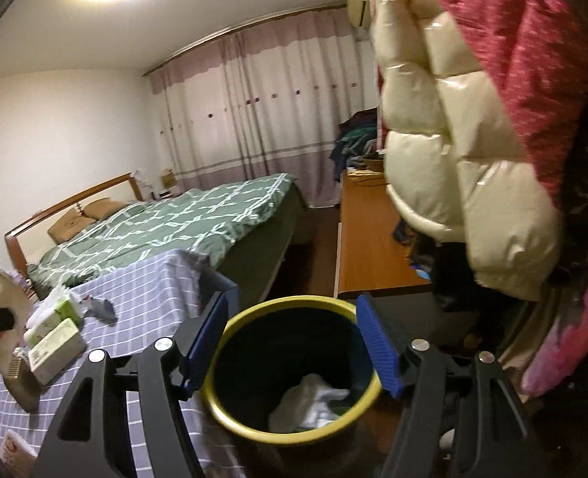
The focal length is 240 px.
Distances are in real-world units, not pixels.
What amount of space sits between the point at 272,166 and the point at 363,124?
125.6 centimetres

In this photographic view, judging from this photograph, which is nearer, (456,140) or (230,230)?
(456,140)

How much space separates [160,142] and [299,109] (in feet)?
6.853

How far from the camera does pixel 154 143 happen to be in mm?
3008

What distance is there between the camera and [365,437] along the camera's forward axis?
1.121ft

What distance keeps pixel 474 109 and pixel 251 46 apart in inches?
124.78

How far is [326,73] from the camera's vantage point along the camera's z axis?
7.583ft

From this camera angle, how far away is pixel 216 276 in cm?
52.0

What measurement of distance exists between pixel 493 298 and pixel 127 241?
5.645 feet

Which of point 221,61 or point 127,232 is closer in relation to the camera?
point 127,232

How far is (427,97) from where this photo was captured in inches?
7.82

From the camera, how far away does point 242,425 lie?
0.186 meters

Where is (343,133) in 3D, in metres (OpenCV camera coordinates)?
(0.495, -1.049, 2.233)

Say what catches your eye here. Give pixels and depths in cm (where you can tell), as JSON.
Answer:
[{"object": "purple checked cloth", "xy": [148, 290], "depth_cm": 36.4}, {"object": "green quilt", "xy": [175, 222]}, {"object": "orange desk", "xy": [369, 246], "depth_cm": 74.0}, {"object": "grey crumpled scrap", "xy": [102, 308], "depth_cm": 29.0}]

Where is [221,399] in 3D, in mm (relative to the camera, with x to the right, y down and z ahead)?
(-92, 205, 252)

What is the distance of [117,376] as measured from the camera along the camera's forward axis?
5.6cm

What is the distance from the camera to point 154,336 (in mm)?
259

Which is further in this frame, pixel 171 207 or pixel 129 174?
pixel 129 174
